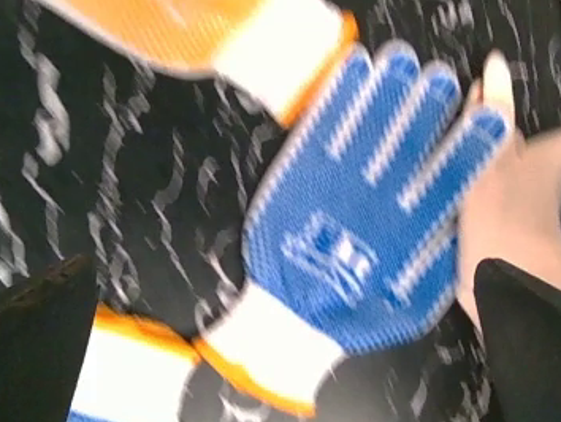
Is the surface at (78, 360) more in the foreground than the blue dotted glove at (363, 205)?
yes
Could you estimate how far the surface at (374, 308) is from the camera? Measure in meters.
~0.357 metres
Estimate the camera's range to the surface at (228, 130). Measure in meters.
~0.345 metres
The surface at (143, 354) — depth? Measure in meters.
~0.317 metres
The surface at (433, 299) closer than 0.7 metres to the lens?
yes
